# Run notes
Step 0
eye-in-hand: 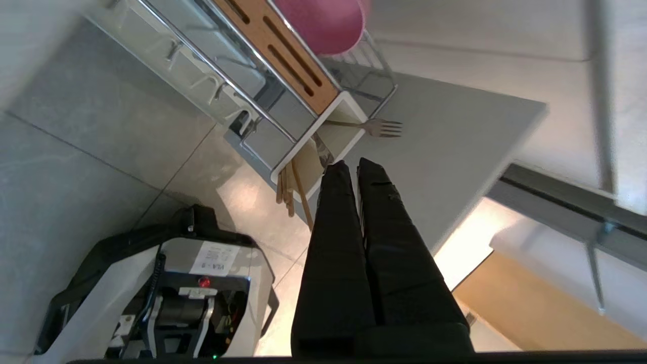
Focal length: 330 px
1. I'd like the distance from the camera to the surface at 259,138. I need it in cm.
The camera is 47.1 cm from the surface at 259,138.
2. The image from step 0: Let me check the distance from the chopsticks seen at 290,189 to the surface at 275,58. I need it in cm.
My estimate is 17.5 cm.
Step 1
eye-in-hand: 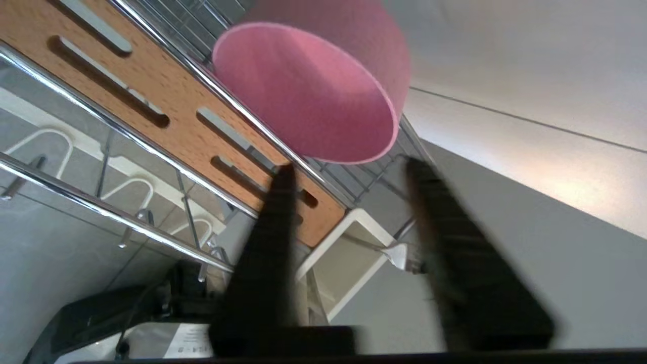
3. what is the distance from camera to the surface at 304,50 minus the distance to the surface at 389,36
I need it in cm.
The gap is 6.1 cm.
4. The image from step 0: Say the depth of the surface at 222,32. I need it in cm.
I'd say 39.1 cm.
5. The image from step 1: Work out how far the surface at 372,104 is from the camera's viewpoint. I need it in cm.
The depth is 21.1 cm.
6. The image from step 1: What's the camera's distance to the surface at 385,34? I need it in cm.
The depth is 15.6 cm.
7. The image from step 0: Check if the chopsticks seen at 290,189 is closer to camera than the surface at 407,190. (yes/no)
no
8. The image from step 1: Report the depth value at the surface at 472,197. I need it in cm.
Around 29.0 cm.
